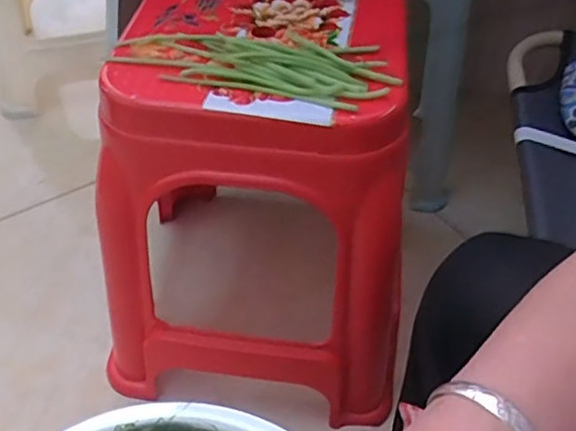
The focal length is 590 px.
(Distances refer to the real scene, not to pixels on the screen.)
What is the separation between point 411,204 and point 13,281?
2.272 feet

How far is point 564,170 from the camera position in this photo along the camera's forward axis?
707 mm

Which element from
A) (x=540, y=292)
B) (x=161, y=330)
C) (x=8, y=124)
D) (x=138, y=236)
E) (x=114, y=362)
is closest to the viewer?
(x=540, y=292)

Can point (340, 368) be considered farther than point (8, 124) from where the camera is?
No

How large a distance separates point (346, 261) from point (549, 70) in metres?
0.43

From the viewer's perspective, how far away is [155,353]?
29.35 inches

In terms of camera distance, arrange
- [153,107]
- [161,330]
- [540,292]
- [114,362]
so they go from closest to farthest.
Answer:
[540,292], [153,107], [161,330], [114,362]

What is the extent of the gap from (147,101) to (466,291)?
1.012 feet

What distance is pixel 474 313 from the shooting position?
1.419 feet

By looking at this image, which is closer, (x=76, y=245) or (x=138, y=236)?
(x=138, y=236)

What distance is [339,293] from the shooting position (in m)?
0.65

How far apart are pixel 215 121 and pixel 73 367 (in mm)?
507

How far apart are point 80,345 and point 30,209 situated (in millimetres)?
351

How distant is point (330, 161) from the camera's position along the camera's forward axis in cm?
53.0

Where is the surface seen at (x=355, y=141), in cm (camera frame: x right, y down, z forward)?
(5.9, -6.5, 52.2)

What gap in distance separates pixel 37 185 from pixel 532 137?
2.853ft

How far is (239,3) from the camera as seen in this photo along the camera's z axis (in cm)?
64.1

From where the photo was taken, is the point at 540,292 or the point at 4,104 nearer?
the point at 540,292

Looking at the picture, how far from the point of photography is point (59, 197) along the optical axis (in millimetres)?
1085

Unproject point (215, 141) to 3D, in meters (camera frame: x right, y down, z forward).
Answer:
(-0.065, -0.066, 0.529)

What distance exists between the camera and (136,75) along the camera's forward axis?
1.778 ft

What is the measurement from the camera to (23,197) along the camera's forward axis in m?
1.10

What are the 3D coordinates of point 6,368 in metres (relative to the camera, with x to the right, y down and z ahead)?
(-0.398, 0.217, 0.832)
